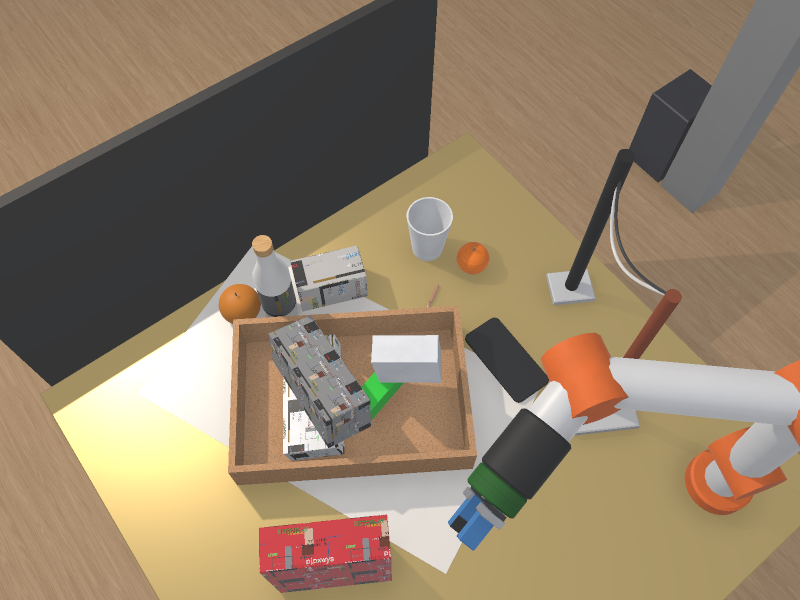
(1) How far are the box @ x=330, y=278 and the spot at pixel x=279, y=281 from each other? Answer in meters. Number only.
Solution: 0.1
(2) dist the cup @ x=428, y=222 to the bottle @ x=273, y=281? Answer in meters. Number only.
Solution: 0.3
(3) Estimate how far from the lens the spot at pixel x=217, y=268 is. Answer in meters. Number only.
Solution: 1.6
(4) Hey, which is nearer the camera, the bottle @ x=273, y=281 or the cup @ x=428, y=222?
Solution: bottle
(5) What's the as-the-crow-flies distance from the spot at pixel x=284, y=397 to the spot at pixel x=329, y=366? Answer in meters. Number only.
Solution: 0.1
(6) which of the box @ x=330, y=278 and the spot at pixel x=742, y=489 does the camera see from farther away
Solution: box @ x=330, y=278
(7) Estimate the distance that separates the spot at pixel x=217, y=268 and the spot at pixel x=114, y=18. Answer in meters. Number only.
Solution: 1.7
